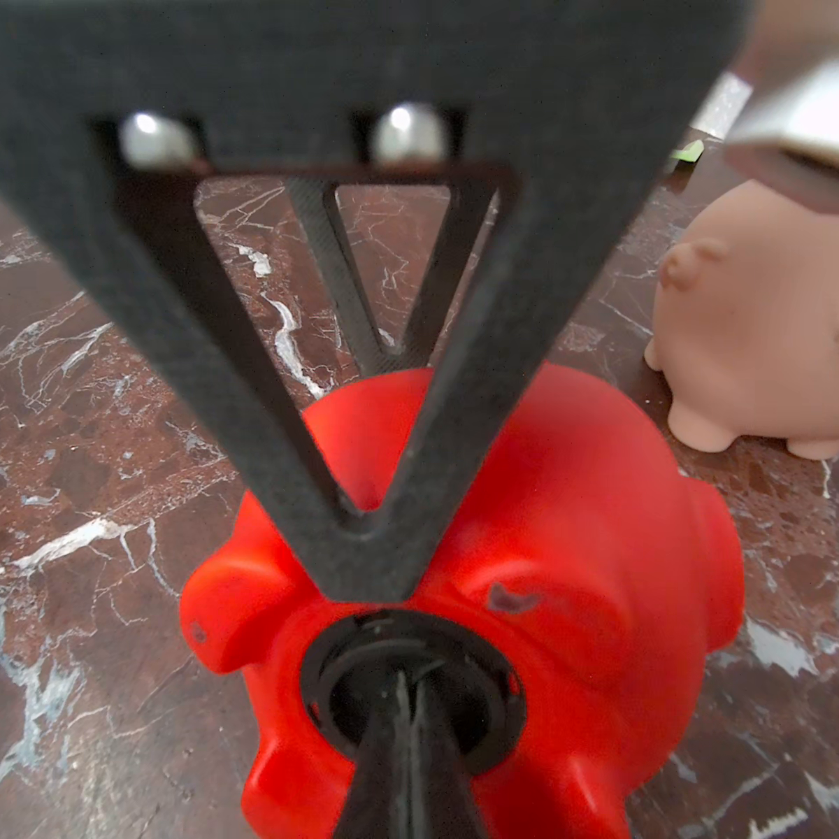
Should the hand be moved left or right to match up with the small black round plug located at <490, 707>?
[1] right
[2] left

1

